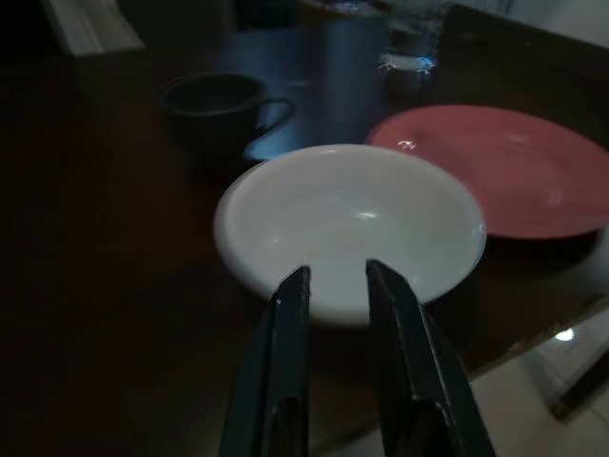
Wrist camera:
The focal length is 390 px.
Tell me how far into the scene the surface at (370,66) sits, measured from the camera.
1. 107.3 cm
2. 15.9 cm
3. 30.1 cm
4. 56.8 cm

4

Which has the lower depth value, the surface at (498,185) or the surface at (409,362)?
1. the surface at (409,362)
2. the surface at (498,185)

1

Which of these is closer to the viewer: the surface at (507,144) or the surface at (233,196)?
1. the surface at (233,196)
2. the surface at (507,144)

1

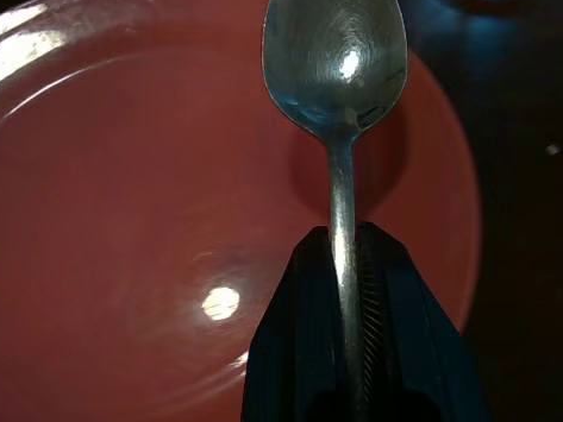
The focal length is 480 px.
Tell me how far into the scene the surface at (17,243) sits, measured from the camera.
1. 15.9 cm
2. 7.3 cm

1

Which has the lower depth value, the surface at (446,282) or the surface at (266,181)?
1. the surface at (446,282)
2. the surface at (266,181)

1

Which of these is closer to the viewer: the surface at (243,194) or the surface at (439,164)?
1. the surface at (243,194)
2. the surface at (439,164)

2

